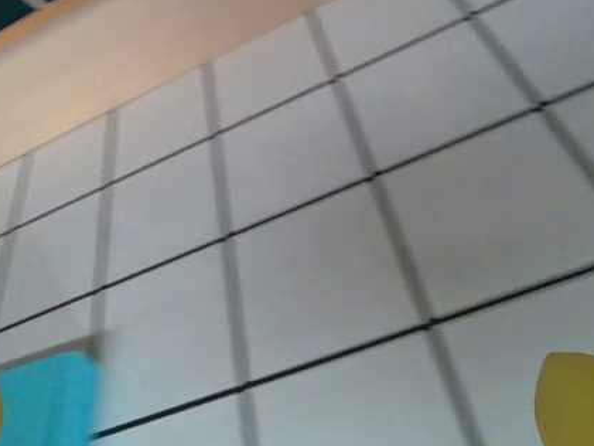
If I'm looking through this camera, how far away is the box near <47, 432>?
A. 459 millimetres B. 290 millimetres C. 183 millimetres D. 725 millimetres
B.

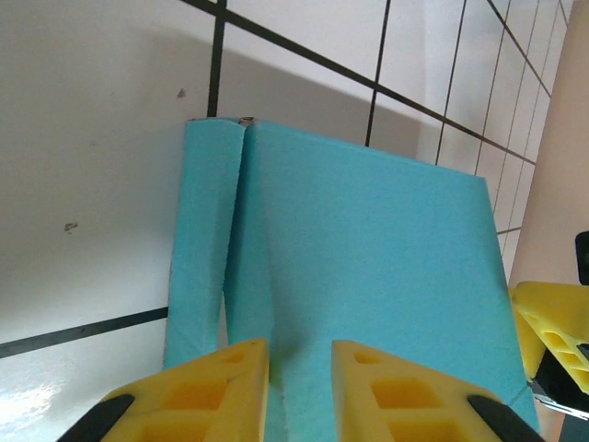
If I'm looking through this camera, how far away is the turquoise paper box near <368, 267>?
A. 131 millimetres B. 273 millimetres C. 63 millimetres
A.

